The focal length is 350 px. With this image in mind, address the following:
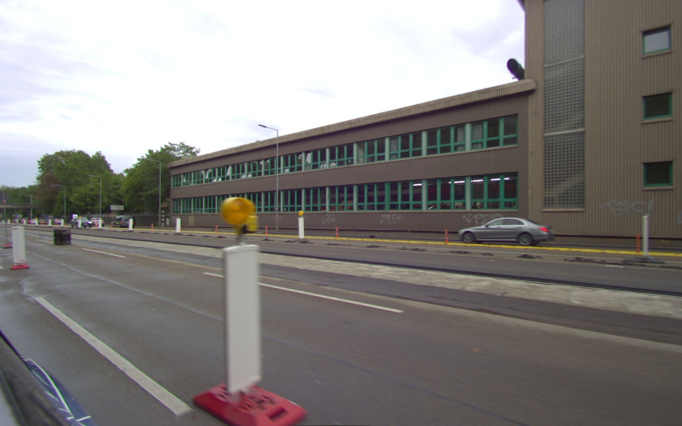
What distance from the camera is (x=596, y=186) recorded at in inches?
833

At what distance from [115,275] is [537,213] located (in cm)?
2356

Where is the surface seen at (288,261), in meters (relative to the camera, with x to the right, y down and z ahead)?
(-1.60, 1.64, 11.93)

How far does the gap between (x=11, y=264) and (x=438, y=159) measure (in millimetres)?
25505

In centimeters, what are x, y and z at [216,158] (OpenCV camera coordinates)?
(-1664, -719, 4948)

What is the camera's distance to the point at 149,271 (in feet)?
33.7

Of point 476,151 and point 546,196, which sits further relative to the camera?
point 476,151

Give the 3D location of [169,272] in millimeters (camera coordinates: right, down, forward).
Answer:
(-4637, 1652, 9892)

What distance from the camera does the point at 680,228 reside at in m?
18.7

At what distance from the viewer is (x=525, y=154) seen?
77.8 feet

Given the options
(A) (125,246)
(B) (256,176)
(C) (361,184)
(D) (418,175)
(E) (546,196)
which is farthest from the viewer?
(B) (256,176)

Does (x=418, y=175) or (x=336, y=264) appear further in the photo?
(x=418, y=175)

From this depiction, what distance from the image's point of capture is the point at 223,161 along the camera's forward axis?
161 ft

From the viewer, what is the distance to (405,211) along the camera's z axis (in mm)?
29972

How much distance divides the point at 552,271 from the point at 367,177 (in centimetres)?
2468

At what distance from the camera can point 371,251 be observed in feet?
44.0

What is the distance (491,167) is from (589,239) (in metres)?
7.40

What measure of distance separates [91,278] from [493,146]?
30401 mm

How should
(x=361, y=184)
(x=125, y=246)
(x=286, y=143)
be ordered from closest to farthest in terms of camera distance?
(x=125, y=246) → (x=361, y=184) → (x=286, y=143)

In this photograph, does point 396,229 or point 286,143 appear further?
point 286,143

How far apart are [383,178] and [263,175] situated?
17.7 meters

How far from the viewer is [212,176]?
168 ft

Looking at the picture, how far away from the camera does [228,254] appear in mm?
14851
